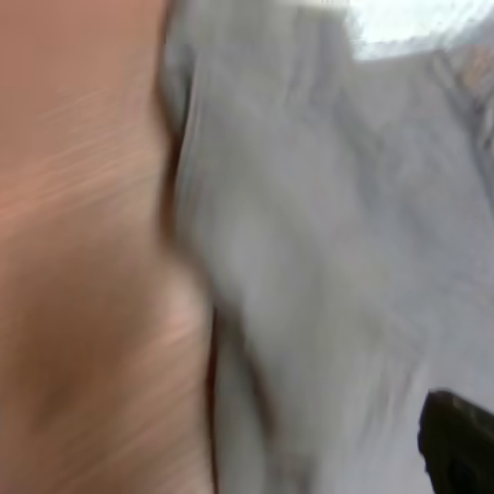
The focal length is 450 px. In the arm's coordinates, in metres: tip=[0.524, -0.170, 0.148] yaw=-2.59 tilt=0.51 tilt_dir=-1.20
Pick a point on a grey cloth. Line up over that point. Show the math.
Grey cloth: pixel (412, 190)
Where the gripper would land: (181, 322)
Gap right in the image ≈ 0.134 m
Gap up in the image ≈ 0.076 m
Image right, in the arm's axes = (cos(yaw), sin(yaw)) = (cos(-2.59), sin(-2.59)) = (-0.852, -0.524)
Image up, in the arm's axes = (-sin(yaw), cos(yaw)) = (0.524, -0.852)
Move = gap right × image right + gap up × image up = 0.134 × (-0.852, -0.524) + 0.076 × (0.524, -0.852) = (-0.074, -0.135) m
New position = tip + move = (0.524, -0.170) + (-0.074, -0.135) = (0.450, -0.305) m
Distance to move = √((-0.074)² + (-0.135)²) = 0.154 m
Already lined up (within 0.02 m)? 0.154 ≥ 0.02, so no
